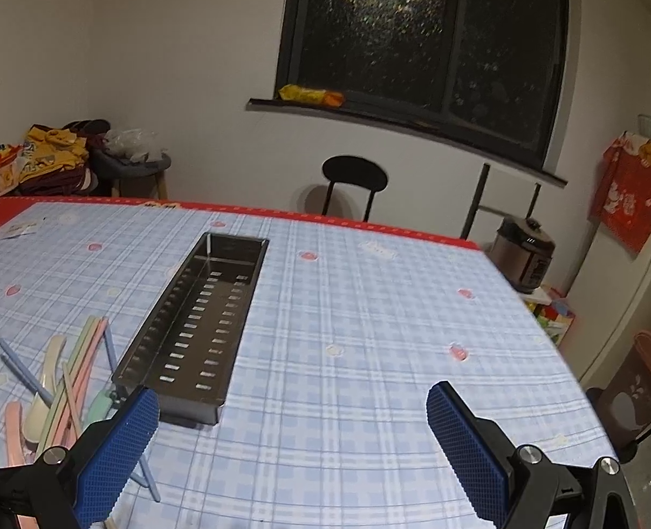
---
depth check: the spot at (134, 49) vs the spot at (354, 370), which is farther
The spot at (134, 49)
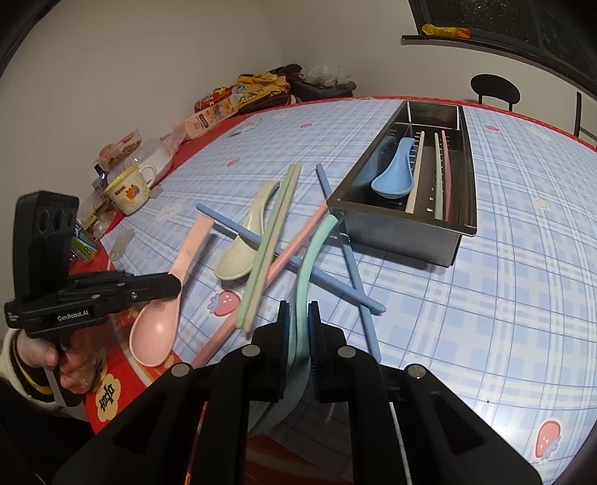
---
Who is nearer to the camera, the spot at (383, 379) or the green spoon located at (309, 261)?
The spot at (383, 379)
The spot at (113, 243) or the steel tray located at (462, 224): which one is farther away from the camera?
The spot at (113, 243)
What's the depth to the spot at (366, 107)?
0.412 metres
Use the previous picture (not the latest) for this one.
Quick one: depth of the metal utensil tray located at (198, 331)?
0.338 metres
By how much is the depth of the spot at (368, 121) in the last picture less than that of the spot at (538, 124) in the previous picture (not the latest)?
1.048 metres
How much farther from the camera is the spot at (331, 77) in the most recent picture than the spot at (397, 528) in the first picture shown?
0.684 metres
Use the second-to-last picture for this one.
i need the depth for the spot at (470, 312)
0.467 metres
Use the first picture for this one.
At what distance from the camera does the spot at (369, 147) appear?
1.317 metres
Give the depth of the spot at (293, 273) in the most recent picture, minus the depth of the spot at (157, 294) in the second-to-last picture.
-0.208 metres
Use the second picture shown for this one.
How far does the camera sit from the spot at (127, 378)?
0.141 metres
